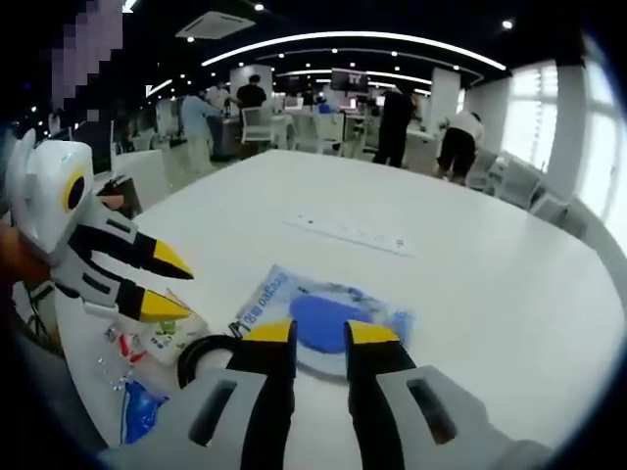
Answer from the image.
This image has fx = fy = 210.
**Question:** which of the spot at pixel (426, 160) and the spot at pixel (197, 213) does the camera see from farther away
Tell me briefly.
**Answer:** Probably the spot at pixel (426, 160).

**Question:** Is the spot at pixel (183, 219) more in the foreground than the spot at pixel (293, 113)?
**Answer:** yep

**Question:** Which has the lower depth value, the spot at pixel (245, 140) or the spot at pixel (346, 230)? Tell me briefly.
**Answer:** Looks like the spot at pixel (346, 230).

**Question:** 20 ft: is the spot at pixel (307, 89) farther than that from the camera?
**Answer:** nope

